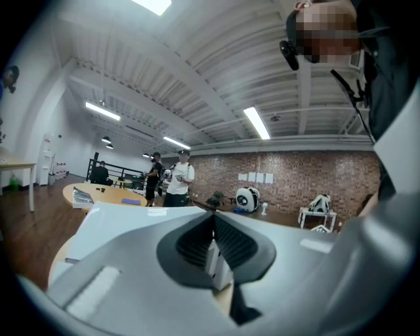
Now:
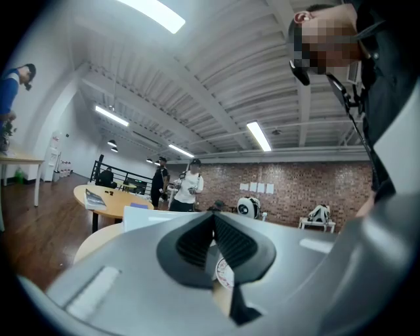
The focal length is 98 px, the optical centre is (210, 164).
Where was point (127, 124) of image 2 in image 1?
[120, 118]
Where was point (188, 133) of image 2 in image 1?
[183, 124]
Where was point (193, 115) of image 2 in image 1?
[186, 104]
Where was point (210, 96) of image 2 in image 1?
[204, 82]
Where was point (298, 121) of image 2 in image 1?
[297, 107]
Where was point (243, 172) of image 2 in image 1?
[241, 162]
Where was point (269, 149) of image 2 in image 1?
[268, 137]
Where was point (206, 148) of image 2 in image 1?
[202, 139]
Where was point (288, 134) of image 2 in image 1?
[287, 122]
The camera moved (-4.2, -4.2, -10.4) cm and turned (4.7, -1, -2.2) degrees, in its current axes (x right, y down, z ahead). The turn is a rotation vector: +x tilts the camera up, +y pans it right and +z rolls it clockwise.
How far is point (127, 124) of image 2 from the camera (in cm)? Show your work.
In image 1: (120, 118)
Lens distortion: too large to triangulate
Estimated depth ~ 237.0 cm
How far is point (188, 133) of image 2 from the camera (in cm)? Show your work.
In image 1: (183, 124)
Lens distortion: small
With the camera's turn undone = (183, 124) rotated by (-4.7, 1, 2.2) degrees = (187, 132)
Parallax in x = 187 - 188 = -1 px, too small to triangulate
Estimated depth ~ 323.4 cm
